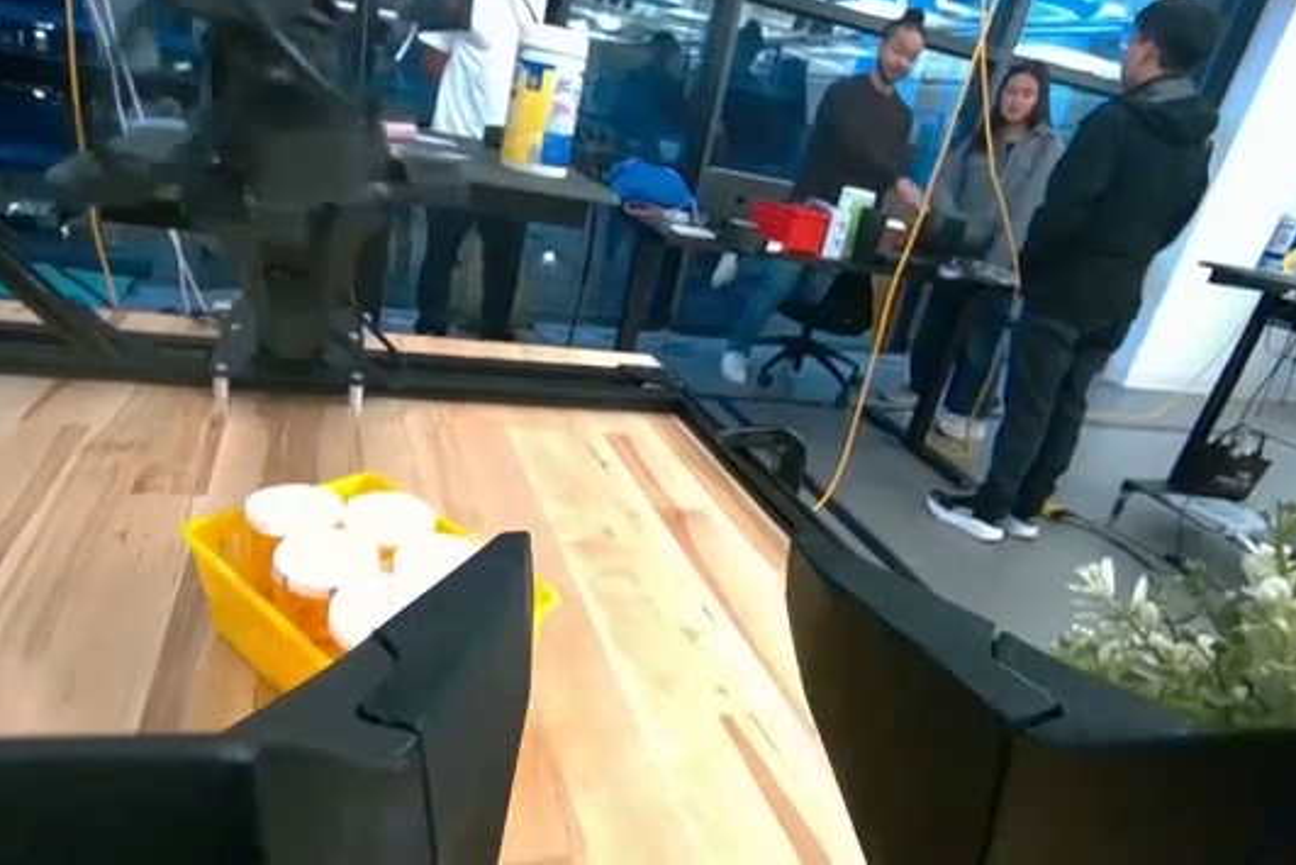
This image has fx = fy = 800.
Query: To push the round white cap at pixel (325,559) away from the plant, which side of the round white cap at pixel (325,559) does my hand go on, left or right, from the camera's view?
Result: right
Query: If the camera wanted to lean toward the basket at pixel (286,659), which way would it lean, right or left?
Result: left
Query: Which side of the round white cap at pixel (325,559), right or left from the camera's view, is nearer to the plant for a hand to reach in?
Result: right
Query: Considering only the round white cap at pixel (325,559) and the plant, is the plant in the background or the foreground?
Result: the foreground
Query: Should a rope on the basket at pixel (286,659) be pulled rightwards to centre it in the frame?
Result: yes
